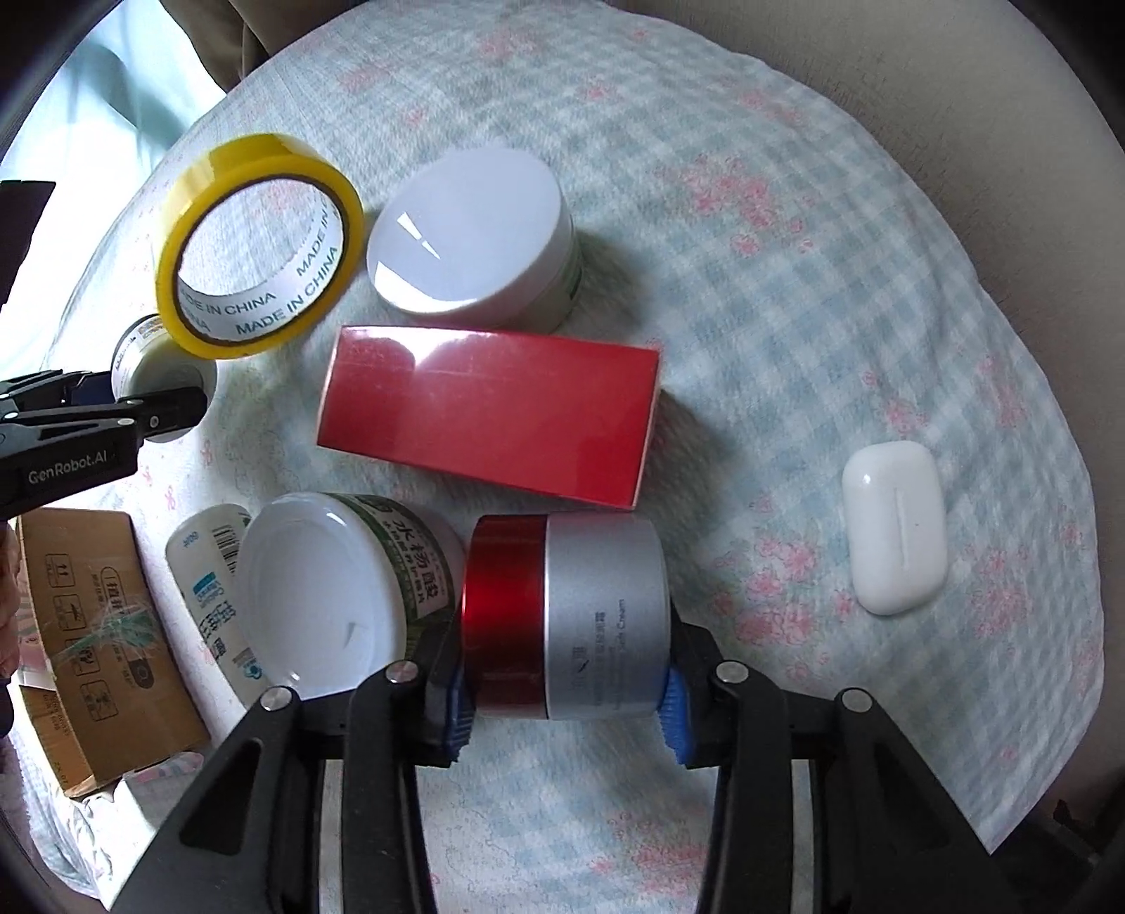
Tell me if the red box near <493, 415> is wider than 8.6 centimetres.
No
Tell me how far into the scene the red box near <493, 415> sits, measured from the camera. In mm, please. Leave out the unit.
107
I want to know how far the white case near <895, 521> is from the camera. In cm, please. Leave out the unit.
11.4
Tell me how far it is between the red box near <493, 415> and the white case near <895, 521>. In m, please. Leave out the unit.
0.134
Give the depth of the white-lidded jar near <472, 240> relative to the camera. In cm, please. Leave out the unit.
10.7
